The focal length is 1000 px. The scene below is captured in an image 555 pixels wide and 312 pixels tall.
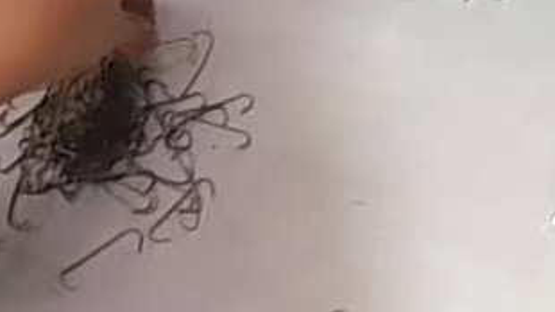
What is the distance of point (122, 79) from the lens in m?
0.494

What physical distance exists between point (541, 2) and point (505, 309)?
0.158 metres

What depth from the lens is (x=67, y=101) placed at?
19.33 inches

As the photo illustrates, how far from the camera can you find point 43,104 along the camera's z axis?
49.0 centimetres

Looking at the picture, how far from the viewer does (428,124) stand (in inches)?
19.41

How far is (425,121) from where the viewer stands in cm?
49.3

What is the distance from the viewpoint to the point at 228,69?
0.502 metres

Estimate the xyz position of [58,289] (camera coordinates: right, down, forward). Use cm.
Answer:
(-10.3, 6.2, 47.0)

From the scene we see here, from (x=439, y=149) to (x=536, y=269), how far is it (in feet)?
0.238

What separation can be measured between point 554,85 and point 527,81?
0.013 meters

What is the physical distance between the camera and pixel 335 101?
0.497m

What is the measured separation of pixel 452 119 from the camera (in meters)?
0.494

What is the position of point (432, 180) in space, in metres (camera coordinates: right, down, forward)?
(0.075, 0.012, 0.484)

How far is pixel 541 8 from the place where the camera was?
1.675ft

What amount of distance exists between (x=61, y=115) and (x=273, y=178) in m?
0.108

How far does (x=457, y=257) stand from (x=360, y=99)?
0.090m

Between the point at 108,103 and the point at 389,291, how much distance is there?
6.43 inches

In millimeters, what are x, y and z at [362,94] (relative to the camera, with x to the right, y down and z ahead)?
(42, -31, 498)
